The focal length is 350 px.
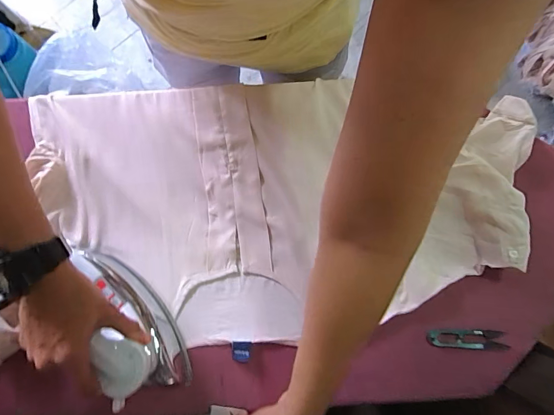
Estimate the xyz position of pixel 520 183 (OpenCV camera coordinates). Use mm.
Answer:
(339, -34, 494)

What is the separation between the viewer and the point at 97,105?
527mm

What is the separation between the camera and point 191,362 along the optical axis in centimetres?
46.3

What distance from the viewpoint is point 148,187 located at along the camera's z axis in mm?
506

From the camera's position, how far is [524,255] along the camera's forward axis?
1.453 feet

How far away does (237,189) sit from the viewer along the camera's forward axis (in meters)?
0.504

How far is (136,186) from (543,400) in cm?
55.9

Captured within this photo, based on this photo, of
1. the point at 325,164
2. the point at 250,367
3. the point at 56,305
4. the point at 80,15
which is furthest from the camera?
the point at 80,15

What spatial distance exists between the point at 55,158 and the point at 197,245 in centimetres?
25.0

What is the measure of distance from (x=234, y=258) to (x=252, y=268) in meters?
0.028

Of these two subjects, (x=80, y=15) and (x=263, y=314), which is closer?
(x=263, y=314)

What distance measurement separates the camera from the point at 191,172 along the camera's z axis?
20.05 inches

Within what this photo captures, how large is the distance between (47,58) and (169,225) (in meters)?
0.778

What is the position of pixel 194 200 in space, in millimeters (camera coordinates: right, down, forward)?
(-120, -10, 502)

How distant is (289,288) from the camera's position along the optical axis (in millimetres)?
481

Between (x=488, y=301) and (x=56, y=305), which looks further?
(x=488, y=301)

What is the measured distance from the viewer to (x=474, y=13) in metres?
0.184

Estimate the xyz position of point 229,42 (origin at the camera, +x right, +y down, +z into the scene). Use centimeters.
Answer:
(-6.2, -21.6, 44.6)

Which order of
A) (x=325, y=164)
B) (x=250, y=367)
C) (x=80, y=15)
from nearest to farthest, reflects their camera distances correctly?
(x=250, y=367) → (x=325, y=164) → (x=80, y=15)

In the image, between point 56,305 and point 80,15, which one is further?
point 80,15

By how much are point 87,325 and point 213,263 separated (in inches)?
7.04

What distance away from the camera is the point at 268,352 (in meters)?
0.471

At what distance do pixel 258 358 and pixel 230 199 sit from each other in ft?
0.719
